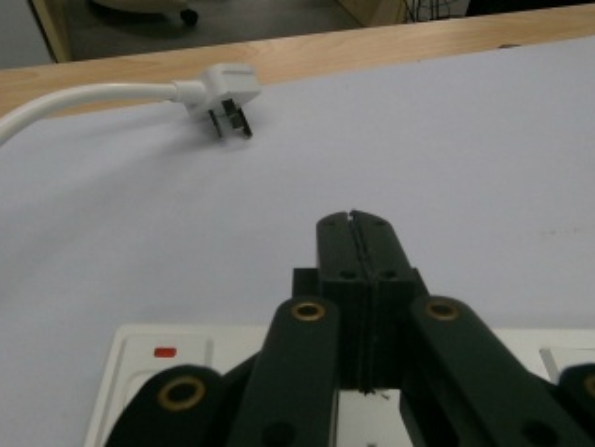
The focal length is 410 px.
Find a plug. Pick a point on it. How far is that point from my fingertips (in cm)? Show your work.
Where the fingertips would meet: at (343, 250), depth ≈ 11.4 cm
Plug: at (214, 95), depth ≈ 21.2 cm
Ahead = object depth − fingertip depth = 21.2 − 11.4 = 9.8 cm
Right of the fingertips ≈ -5.9 cm
Down from the fingertips ≈ -7.5 cm
Straight-line distance = √(ahead² + right² + down²) = √(9.8² + (-5.9)² + (-7.5)²) = 13.7 cm
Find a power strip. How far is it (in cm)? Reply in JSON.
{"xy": [151, 347], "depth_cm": 13.0}
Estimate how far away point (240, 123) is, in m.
0.223
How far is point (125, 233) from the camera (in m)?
0.189
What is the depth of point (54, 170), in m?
0.208
